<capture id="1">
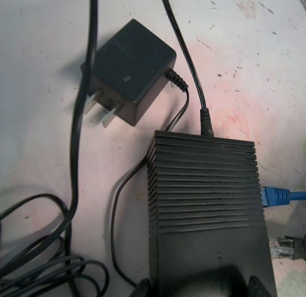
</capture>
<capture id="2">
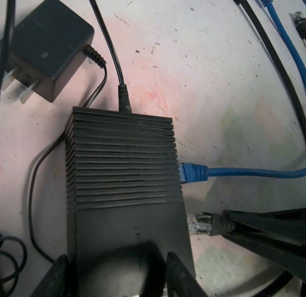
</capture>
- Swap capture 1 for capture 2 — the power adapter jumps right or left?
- Left
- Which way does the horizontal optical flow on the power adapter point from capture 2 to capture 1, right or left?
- Right
